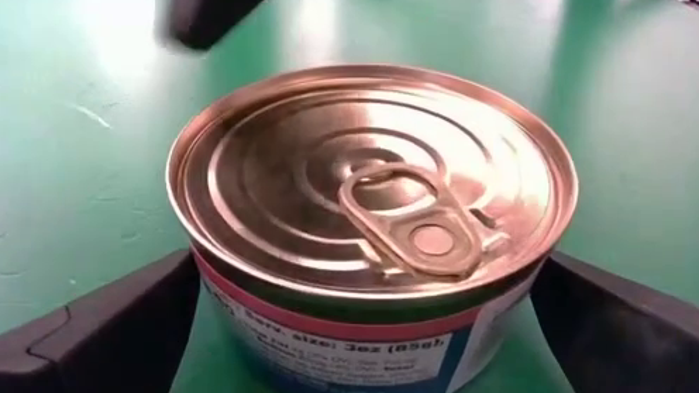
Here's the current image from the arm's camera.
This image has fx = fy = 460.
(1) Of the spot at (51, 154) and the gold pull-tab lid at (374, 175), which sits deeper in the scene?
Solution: the spot at (51, 154)
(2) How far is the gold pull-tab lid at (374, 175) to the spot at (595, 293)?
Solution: 4.6 centimetres
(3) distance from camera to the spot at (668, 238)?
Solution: 14.4 centimetres
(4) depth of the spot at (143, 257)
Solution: 13.3 centimetres
